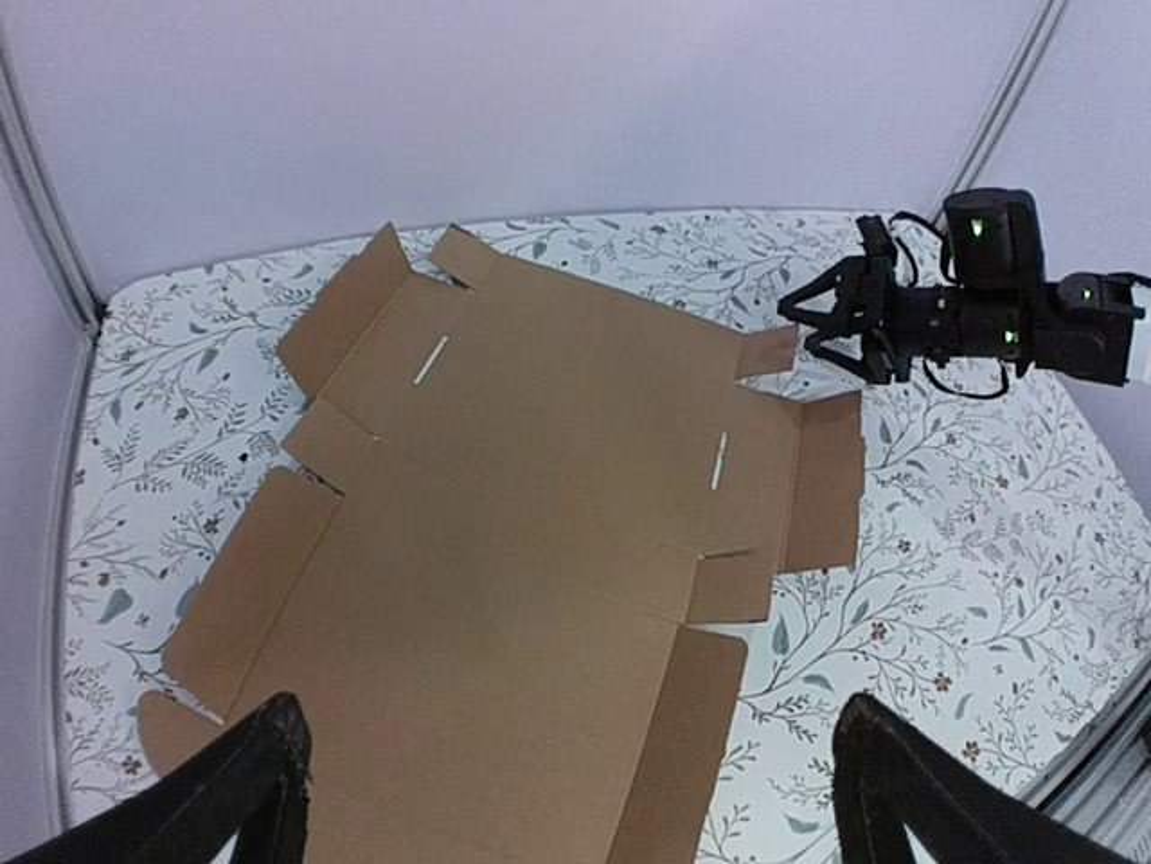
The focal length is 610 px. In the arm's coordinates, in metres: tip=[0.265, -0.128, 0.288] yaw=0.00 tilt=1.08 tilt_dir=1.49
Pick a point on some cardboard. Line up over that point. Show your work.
Cardboard: pixel (558, 486)
Spot straight below the gripper: (496, 794)
Gap right in the image ≈ 0.035 m
Gap up in the image ≈ 0.221 m
Image right, in the arm's axes = (cos(yaw), sin(yaw)) = (cos(0.00), sin(0.00)) = (1.000, 0.000)
Image up, in the arm's axes = (-sin(yaw), cos(yaw)) = (0.000, 1.000)
Move = gap right × image right + gap up × image up = 0.035 × (1.000, 0.000) + 0.221 × (0.000, 1.000) = (0.035, 0.221) m
Target = tip + move = (0.265, -0.128) + (0.035, 0.221) = (0.300, 0.093) m
Length of the move = √(0.035² + 0.221²) = 0.224 m
Lined up already (within 0.02 m)? 0.224 ≥ 0.02, so no
